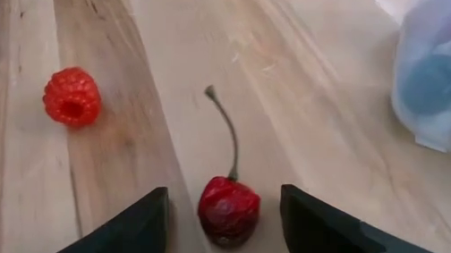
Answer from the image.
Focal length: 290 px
The separation between the fingertips and the cherry at x=227, y=209 measures 13 mm.
The sideways and vertical offset from the gripper's axis to the raspberry at x=72, y=96 is 62 mm left and 35 mm up.
The estimated depth of the raspberry at x=72, y=96 from the camera is 117 mm.
